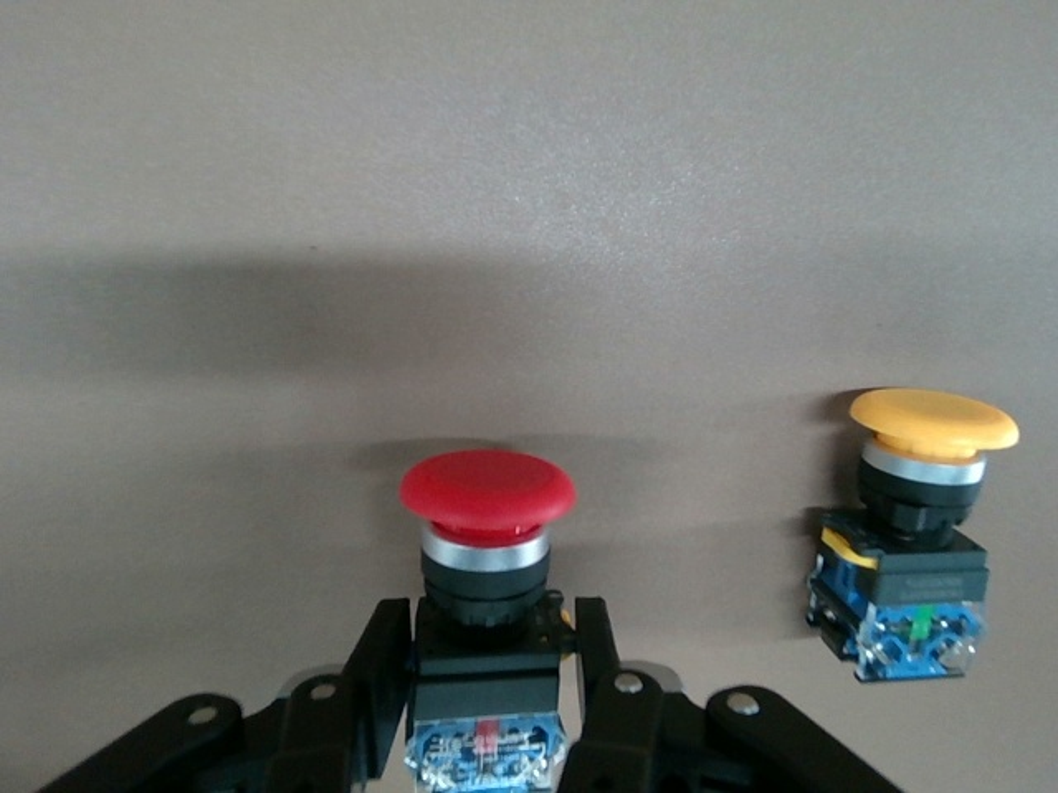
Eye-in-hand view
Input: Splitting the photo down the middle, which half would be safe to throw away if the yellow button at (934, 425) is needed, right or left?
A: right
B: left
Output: B
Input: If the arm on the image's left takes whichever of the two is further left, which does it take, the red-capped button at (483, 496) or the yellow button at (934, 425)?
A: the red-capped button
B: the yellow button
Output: A
